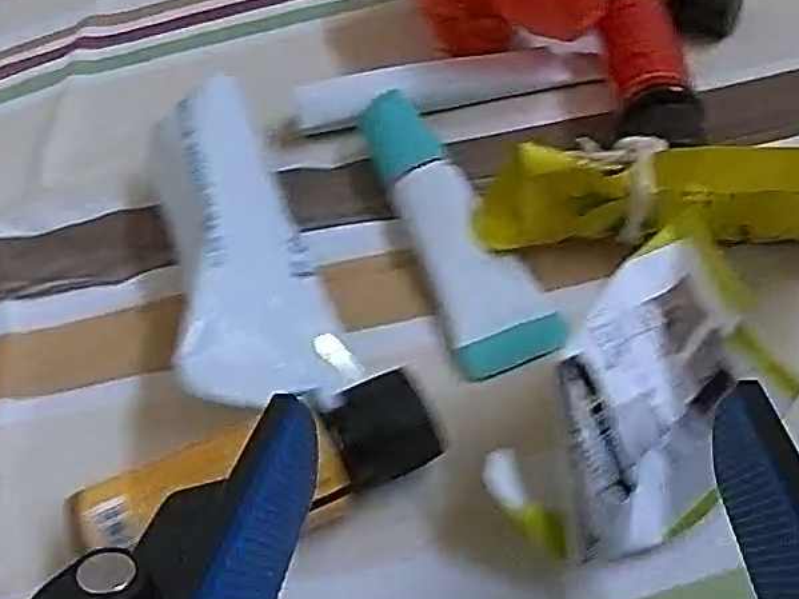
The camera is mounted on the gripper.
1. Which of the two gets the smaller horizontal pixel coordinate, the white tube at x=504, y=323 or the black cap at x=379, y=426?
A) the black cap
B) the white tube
A
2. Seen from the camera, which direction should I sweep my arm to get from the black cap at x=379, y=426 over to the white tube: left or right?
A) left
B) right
B
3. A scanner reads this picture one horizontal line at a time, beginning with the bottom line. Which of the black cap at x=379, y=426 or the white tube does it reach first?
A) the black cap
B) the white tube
A
